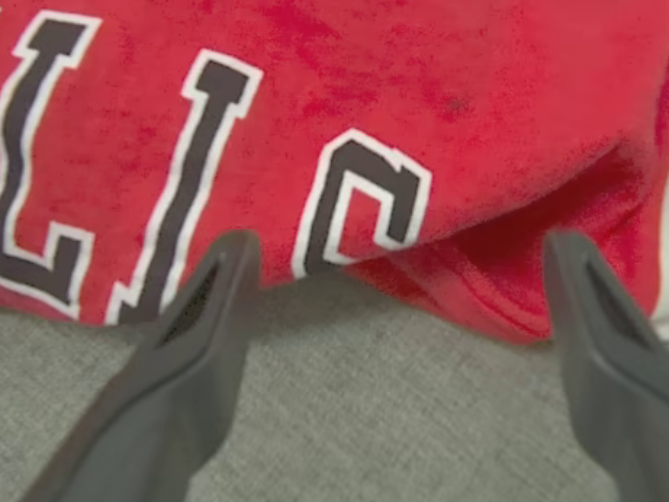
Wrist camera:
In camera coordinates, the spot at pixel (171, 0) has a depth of 14 centimeters.
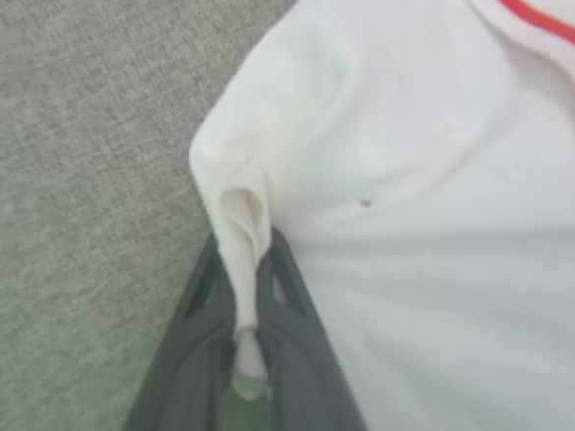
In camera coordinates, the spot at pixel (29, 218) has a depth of 10 centimeters.
